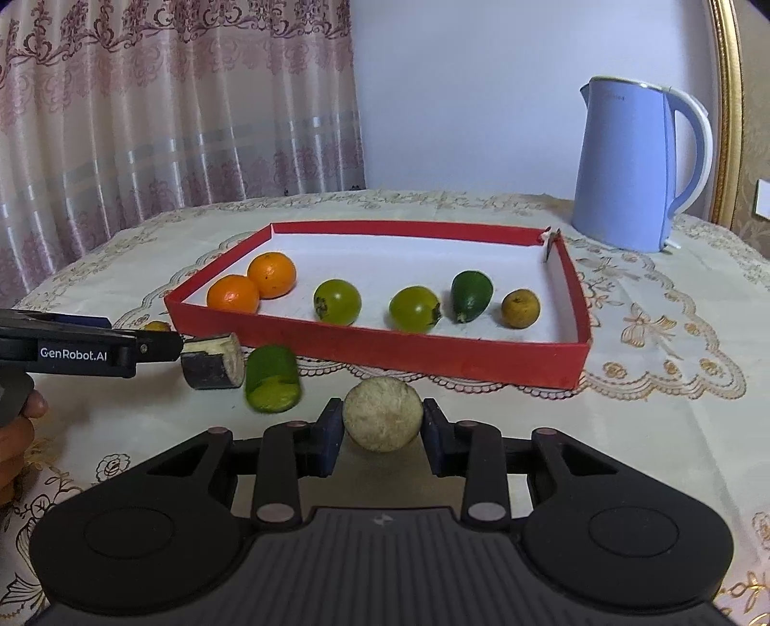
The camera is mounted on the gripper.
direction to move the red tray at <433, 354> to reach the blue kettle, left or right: right
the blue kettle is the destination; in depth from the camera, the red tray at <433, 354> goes farther
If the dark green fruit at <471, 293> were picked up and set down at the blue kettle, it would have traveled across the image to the right.
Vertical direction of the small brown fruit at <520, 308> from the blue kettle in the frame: down
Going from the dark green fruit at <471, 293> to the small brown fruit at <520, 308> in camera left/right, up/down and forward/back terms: 3.1 cm to the right, 1.1 cm down and 1.6 cm back.
